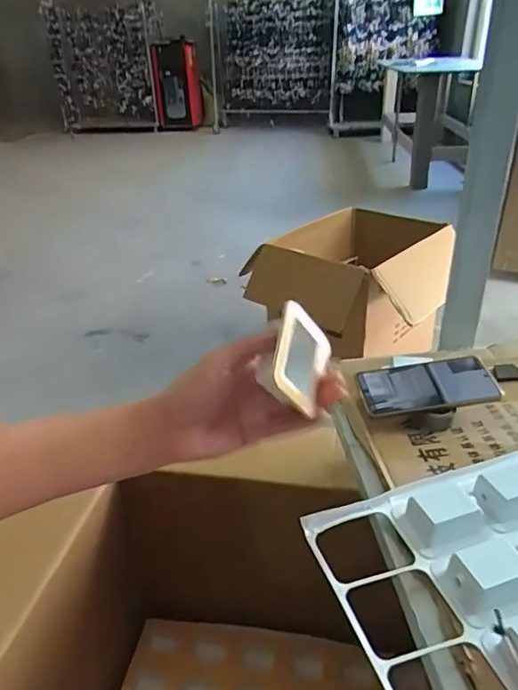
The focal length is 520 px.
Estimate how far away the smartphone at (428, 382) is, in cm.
64.8
